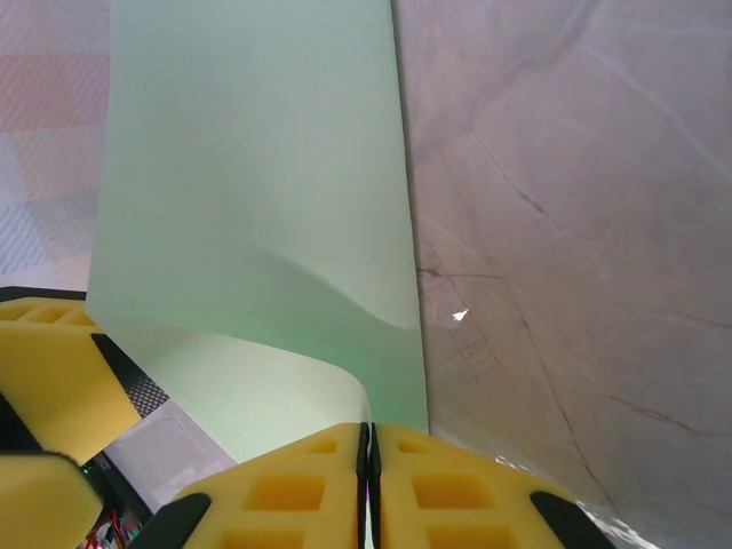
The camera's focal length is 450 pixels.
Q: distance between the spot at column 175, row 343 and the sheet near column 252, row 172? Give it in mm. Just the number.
50

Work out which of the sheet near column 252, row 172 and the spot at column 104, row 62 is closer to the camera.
sheet near column 252, row 172

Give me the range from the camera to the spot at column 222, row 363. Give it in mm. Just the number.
112

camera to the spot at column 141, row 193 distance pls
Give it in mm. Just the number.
115

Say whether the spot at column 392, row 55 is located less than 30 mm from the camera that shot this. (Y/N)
N

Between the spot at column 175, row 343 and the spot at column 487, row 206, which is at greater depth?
spot at column 175, row 343

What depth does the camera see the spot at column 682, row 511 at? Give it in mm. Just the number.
68

